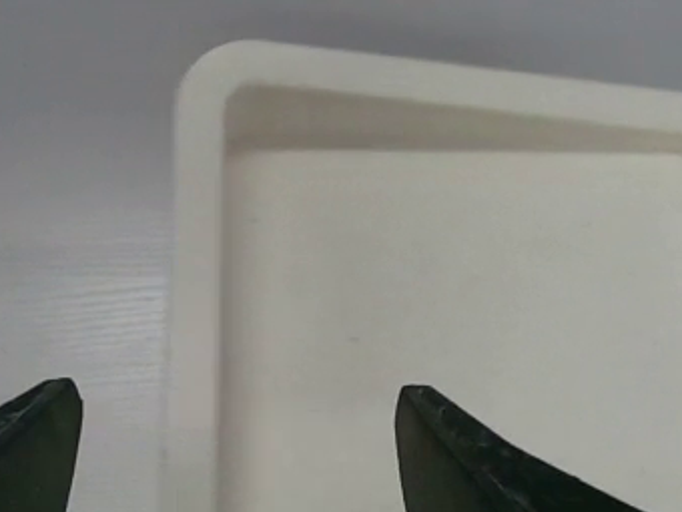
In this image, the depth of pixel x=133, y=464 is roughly 46cm.
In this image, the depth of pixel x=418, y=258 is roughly 26cm.
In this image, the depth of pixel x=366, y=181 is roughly 27cm.
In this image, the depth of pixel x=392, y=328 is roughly 25cm.
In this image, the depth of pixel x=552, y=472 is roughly 10cm.
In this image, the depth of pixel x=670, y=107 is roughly 27cm.
